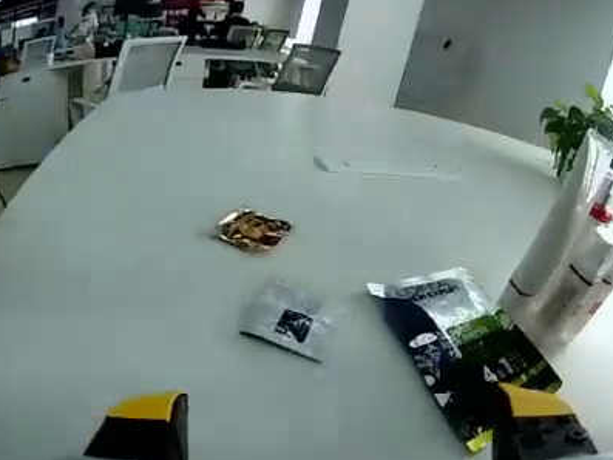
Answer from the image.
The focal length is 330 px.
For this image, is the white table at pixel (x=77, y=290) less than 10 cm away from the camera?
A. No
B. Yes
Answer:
A. No
